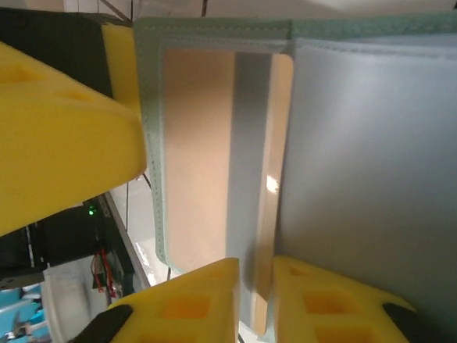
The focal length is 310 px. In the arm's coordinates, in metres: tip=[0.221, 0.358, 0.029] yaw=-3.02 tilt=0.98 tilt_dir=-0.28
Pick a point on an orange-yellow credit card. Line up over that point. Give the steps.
Orange-yellow credit card: at (198, 148)
Spot straight below the gripper: (258, 271)
Error right in the image: about -0.020 m
Error up in the image: about 0.037 m
Image right, in the arm's axes = (cos(yaw), sin(yaw)) = (cos(-3.02), sin(-3.02)) = (-0.993, -0.121)
Image up, in the arm's axes = (-sin(yaw), cos(yaw)) = (0.121, -0.993)
Move = error right * image right + error up * image up = -0.020 * (-0.993, -0.121) + 0.037 * (0.121, -0.993) = (0.024, -0.034) m
Goal = tip + move = (0.221, 0.358) + (0.024, -0.034) = (0.245, 0.324) m
Length of the move = sqrt(0.024^2 + (-0.034)^2) = 0.042 m
Already lined up (within 0.02 m)? 0.042 >= 0.02, so no
